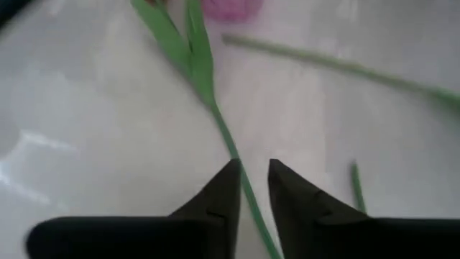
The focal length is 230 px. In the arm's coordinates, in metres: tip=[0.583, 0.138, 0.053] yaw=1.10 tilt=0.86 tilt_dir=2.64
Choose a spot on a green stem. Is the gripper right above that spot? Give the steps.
Green stem: at (229, 144)
Spot straight below the gripper: (247, 189)
Gap right in the image: about -0.012 m
Gap up in the image: about 0.030 m
Image right, in the arm's axes = (cos(yaw), sin(yaw)) = (cos(1.10), sin(1.10)) = (0.454, 0.891)
Image up, in the arm's axes = (-sin(yaw), cos(yaw)) = (-0.891, 0.454)
Move = gap right * image right + gap up * image up = -0.012 * (0.454, 0.891) + 0.030 * (-0.891, 0.454) = (-0.032, 0.003) m
Goal = tip + move = (0.583, 0.138) + (-0.032, 0.003) = (0.551, 0.141) m
Distance to move = sqrt((-0.032)^2 + 0.003^2) = 0.032 m
Lined up (within 0.02 m)? 0.032 >= 0.02, so no
